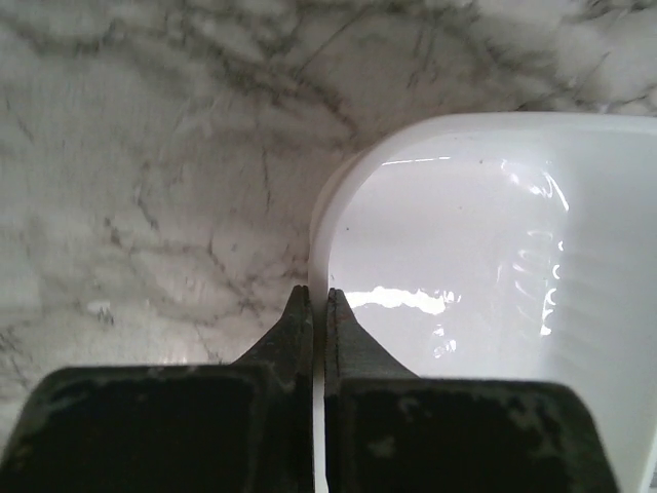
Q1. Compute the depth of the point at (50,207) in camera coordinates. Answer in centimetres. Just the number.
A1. 19.8

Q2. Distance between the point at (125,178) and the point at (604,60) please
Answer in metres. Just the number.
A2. 0.267

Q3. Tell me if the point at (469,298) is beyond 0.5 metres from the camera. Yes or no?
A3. no

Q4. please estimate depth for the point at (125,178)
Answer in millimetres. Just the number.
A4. 201

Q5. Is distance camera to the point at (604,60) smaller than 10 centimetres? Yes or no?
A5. no

